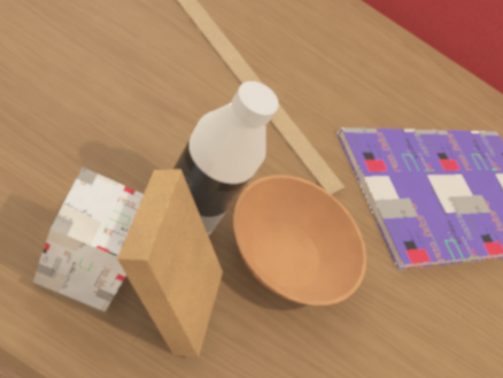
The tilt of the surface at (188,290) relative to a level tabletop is 53 deg.
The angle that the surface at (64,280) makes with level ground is 90 deg.
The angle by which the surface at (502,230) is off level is 0 deg.
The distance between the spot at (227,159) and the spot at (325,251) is 18.0 centimeters.
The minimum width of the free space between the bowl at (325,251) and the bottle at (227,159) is 0.6 centimeters.
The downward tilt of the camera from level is 47 deg.
